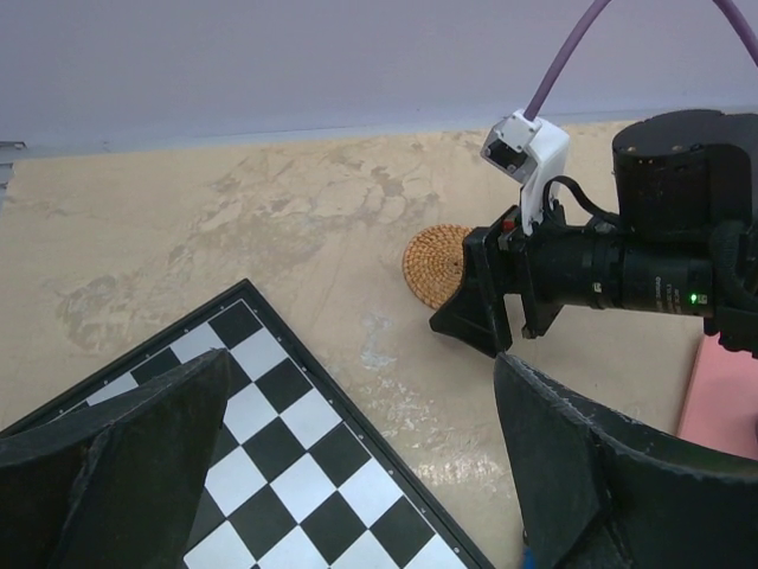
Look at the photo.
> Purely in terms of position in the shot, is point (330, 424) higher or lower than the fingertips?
Lower
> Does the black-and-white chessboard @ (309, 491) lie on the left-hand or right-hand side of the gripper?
Left
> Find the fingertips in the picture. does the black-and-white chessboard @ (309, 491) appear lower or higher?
Lower
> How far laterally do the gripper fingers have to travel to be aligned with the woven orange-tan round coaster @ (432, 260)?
Right: 5.7 centimetres
